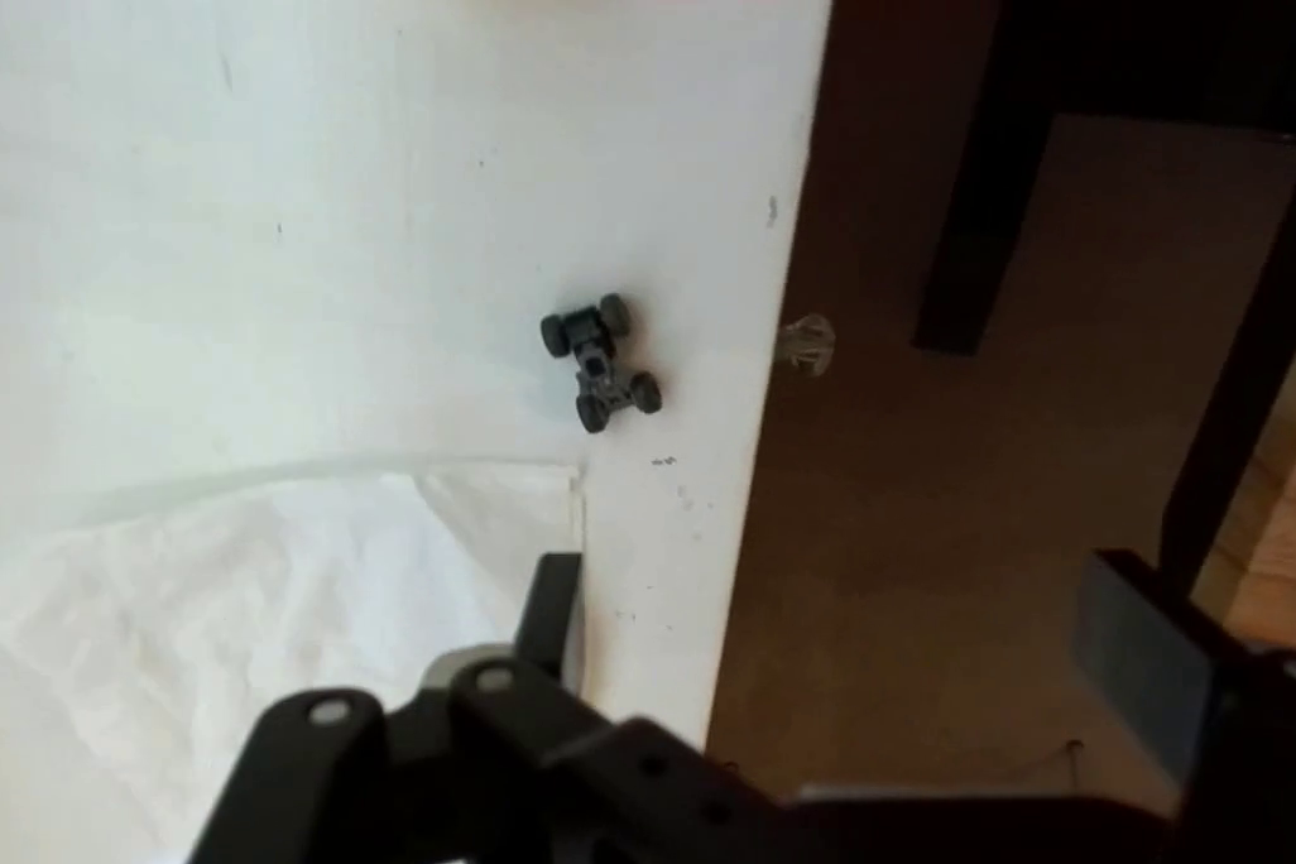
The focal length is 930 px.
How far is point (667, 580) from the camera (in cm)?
31.0
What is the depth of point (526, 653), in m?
0.125
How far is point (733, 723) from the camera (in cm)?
121.7
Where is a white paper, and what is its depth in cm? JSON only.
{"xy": [228, 601], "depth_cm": 31.4}
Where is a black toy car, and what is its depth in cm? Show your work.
Pixel: (581, 332)
Opposite edges: (580, 310), (618, 409)
Size in the image = sqrt((618 - 580)^2 + (409 - 310)^2) = 106 px
Real size: about 3.2 cm
Distance = focal length * real size / size in the image = 930 * 3.2 / 106 = 28.1 cm
